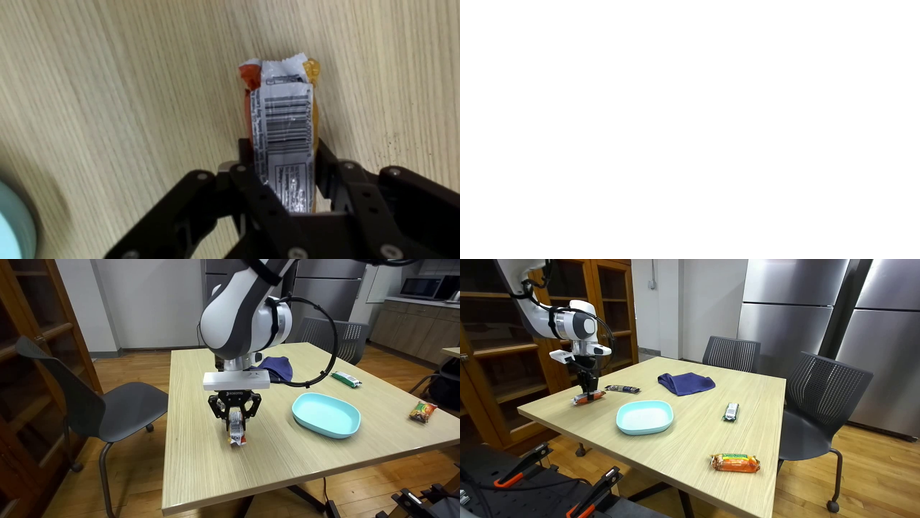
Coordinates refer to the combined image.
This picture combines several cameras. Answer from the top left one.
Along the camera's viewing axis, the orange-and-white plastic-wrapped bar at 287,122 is 143 mm out.
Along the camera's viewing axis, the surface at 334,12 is 166 mm out.
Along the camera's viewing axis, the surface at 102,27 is 176 mm out.
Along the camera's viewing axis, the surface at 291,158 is 146 mm out.
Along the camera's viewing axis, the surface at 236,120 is 183 mm out.
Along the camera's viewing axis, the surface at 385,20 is 165 mm out.
